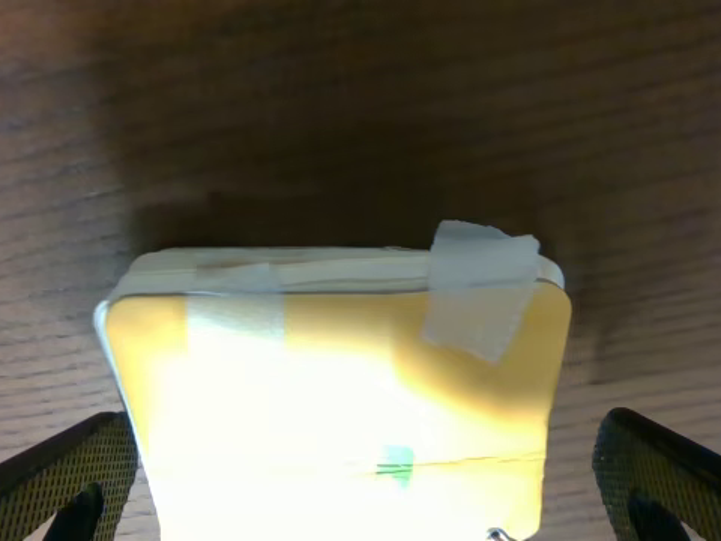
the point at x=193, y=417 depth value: 84 mm
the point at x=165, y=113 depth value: 85 mm
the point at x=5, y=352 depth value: 105 mm
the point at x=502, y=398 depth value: 85 mm
